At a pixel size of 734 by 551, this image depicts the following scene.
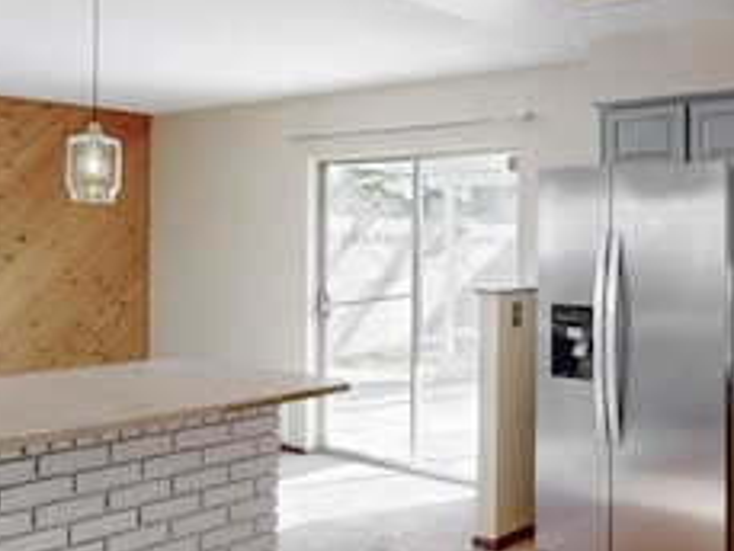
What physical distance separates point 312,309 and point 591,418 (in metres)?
3.05

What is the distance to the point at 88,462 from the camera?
308 centimetres

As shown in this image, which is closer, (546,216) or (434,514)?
(546,216)

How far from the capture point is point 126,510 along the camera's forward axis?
317cm

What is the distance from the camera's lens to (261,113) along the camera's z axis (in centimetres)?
682

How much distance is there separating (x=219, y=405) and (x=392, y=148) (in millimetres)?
3249

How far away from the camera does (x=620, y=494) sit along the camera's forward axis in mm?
3643

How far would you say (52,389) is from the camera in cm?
333

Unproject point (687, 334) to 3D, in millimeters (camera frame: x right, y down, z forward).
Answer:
(1310, 245, 3379)

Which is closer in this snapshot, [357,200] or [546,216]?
[546,216]

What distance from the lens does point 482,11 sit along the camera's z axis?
3.58 m

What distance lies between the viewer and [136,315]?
7700mm

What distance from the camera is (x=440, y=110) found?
556 cm

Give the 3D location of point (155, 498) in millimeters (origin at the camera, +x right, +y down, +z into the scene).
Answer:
(-648, 737, 3233)

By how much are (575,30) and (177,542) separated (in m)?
2.66

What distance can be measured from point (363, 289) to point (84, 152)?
3.25 meters

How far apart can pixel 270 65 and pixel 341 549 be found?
9.02ft

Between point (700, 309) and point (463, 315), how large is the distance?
250 centimetres

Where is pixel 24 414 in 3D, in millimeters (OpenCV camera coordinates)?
(-929, 395, 2883)

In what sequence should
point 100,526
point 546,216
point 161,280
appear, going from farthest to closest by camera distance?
point 161,280 > point 546,216 > point 100,526

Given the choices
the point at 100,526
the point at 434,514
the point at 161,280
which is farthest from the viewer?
the point at 161,280

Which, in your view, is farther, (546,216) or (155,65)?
(155,65)

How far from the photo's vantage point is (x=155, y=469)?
3.23 meters
